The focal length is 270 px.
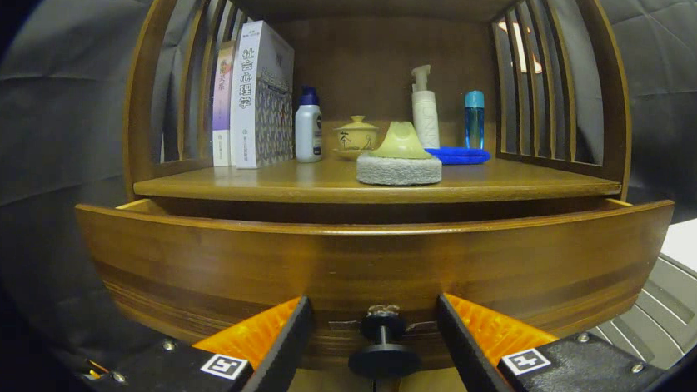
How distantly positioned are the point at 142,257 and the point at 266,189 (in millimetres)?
124

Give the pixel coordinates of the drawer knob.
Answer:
(383, 349)

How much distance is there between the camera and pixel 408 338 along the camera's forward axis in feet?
0.478

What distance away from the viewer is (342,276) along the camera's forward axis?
14.1 cm

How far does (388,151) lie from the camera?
0.723ft

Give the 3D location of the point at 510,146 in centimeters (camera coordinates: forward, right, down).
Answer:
(46.7, 32.1, -11.1)

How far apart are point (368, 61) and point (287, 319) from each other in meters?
0.550

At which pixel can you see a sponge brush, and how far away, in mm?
(400, 157), 215 mm

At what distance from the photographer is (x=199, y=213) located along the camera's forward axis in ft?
0.775

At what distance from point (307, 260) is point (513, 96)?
1.677 feet

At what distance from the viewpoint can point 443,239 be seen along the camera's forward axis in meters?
0.134

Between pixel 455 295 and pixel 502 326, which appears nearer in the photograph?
pixel 502 326

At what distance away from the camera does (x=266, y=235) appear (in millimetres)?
140

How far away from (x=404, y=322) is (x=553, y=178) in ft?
0.790

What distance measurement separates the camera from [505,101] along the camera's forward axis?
45.3cm

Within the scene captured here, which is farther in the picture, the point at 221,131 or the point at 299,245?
the point at 221,131

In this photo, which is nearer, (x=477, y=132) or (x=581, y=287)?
(x=581, y=287)

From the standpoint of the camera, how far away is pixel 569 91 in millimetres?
249

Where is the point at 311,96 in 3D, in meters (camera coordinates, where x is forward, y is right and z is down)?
(0.401, -0.060, -0.179)

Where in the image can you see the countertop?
(296, 180)
